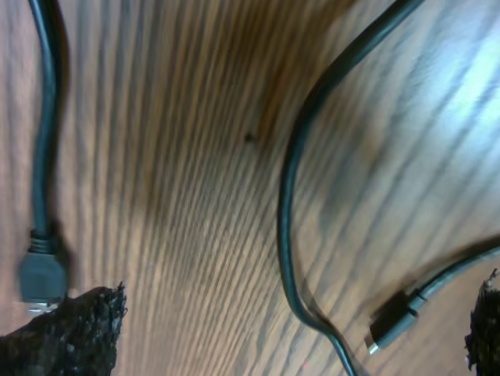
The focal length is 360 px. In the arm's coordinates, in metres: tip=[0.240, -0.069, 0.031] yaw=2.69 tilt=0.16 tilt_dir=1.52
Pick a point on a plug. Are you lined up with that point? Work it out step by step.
Plug: at (43, 265)
Spot straight below the gripper: (294, 213)
Offset right in the picture ~ -0.096 m
Offset up in the picture ~ -0.021 m
Picture right, in the arm's axes = (cos(yaw), sin(yaw)) = (cos(2.69), sin(2.69)) = (-0.900, 0.436)
Picture up, in the arm's axes = (-sin(yaw), cos(yaw)) = (-0.436, -0.900)
Move = offset right * picture right + offset up * picture up = -0.096 * (-0.900, 0.436) + (-0.021) * (-0.436, -0.900) = (0.096, -0.023) m
New position = tip + move = (0.240, -0.069) + (0.096, -0.023) = (0.336, -0.092) m
Length of the move = sqrt(0.096**2 + (-0.023)**2) = 0.099 m
Lined up (within 0.02 m)? 0.099 >= 0.02, so no
